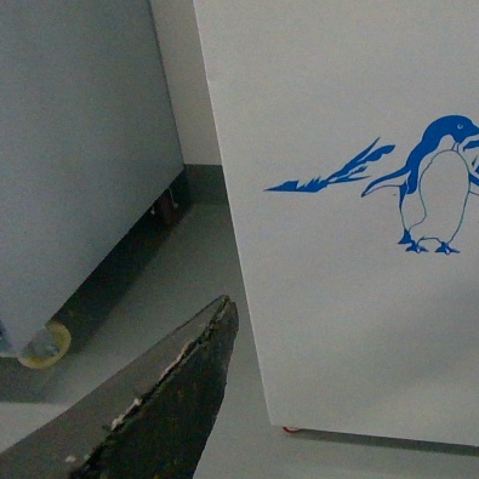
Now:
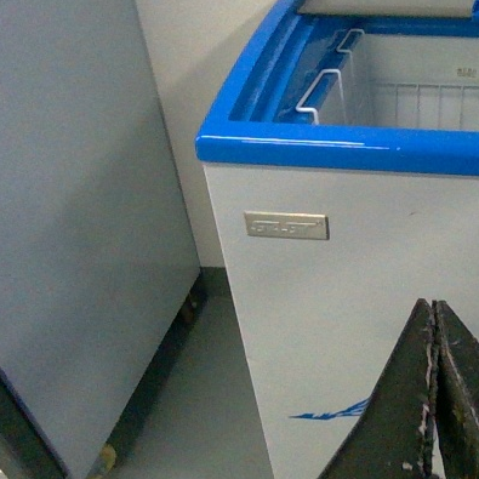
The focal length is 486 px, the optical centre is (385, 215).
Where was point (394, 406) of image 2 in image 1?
on the gripper
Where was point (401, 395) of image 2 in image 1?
on the gripper
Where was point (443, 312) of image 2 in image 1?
on the gripper
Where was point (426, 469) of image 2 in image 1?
on the gripper
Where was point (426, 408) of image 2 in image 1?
on the gripper
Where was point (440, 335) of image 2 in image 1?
on the gripper
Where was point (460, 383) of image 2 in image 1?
on the gripper
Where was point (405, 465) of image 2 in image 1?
on the gripper
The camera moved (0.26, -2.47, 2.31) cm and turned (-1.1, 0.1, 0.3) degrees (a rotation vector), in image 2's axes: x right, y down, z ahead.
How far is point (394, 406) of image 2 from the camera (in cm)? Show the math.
Same point in image 1: it moves with the camera, so can't triangulate
Depth ≈ 6.9 cm
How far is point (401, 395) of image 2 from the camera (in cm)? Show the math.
Same point in image 1: it moves with the camera, so can't triangulate
Depth ≈ 7.1 cm
